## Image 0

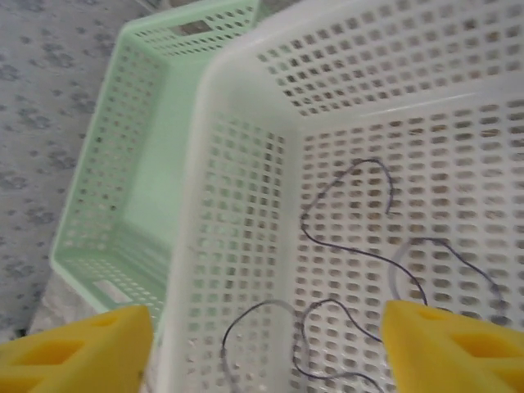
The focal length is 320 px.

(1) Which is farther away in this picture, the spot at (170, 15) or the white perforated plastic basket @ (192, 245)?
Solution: spot at (170, 15)
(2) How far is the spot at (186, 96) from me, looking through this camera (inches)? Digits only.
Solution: 17.5
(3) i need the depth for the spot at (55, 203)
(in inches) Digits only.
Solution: 24.4
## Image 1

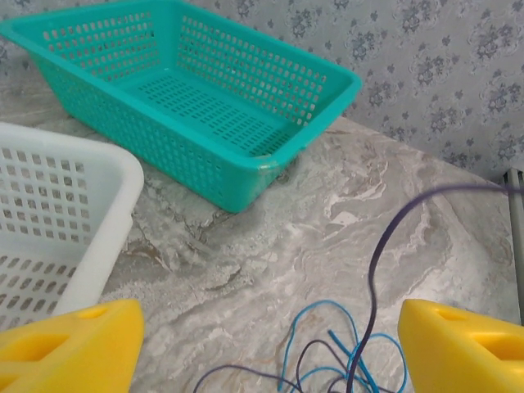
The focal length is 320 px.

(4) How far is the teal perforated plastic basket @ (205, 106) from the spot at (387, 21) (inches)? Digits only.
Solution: 12.4
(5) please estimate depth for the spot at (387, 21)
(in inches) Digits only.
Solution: 19.7
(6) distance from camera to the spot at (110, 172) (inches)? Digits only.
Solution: 9.1
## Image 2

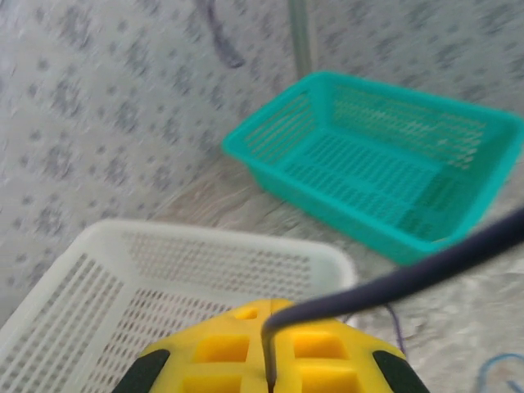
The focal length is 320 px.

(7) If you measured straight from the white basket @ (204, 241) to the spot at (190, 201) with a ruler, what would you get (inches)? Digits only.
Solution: 8.3
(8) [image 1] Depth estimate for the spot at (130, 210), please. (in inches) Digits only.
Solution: 7.9
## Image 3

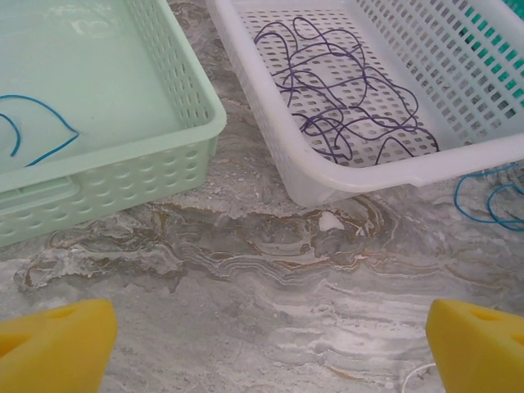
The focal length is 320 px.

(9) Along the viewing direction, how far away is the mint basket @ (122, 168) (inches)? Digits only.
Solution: 7.2
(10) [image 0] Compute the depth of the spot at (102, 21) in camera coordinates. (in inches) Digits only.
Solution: 22.4
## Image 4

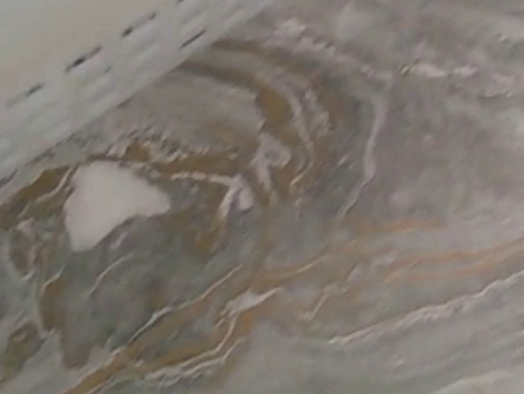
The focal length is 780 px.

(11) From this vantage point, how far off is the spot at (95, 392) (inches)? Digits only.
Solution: 6.2
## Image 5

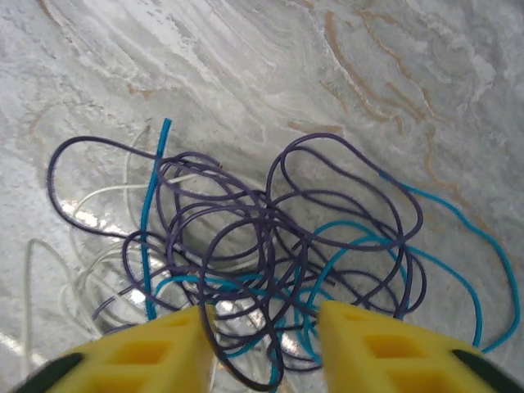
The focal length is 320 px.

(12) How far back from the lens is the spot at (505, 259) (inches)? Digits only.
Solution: 5.4
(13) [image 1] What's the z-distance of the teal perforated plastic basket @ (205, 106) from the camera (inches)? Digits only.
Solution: 19.0
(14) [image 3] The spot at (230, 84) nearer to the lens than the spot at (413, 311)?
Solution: no
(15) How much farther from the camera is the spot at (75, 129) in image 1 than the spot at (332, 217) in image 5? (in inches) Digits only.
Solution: 10.1
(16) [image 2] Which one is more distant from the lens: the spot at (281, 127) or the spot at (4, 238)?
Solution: spot at (281, 127)
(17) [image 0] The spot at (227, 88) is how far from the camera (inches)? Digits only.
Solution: 10.4
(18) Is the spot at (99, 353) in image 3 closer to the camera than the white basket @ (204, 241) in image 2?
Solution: yes
